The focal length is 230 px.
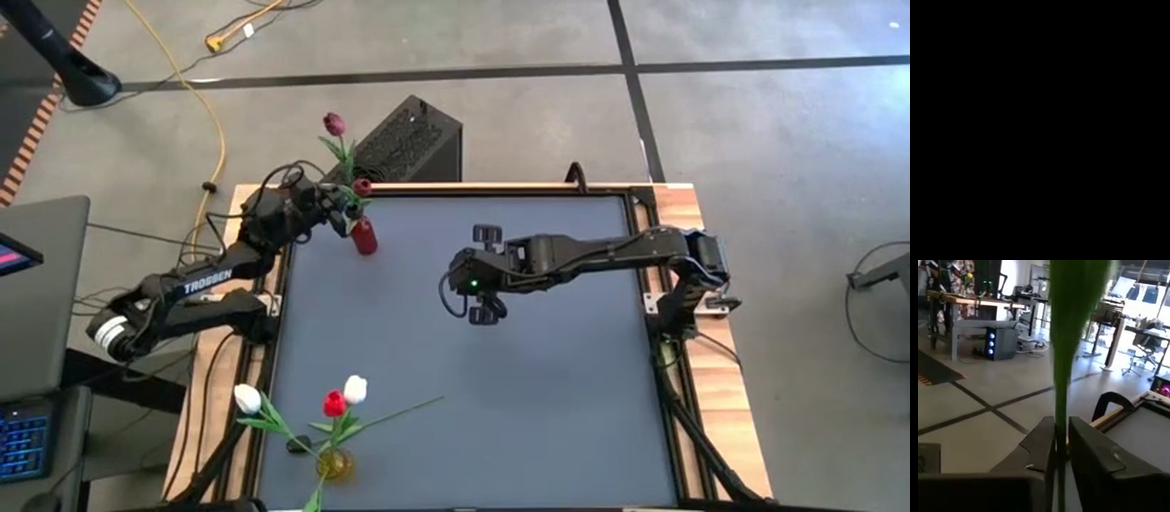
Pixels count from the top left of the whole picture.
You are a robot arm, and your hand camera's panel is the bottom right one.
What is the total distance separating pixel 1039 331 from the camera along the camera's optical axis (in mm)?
5140

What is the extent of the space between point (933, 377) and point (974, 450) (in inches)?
52.89

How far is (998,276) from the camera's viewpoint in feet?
12.248

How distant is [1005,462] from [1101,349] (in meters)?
5.212

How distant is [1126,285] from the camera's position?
4591mm

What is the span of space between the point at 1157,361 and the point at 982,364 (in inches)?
124.77

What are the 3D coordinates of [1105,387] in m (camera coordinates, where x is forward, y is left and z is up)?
(3.392, -0.920, -0.017)

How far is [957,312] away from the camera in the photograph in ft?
9.772

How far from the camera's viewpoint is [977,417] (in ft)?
6.583

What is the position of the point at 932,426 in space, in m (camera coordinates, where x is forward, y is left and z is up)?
(1.769, 0.884, -0.319)

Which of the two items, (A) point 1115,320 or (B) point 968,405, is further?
(A) point 1115,320

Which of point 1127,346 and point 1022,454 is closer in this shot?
point 1022,454

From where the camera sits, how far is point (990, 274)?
11.984 feet

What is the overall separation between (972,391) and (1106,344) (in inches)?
133.88

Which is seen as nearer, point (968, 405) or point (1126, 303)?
point (968, 405)

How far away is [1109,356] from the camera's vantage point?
4.240 metres

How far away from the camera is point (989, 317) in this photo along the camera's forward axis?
11.958ft
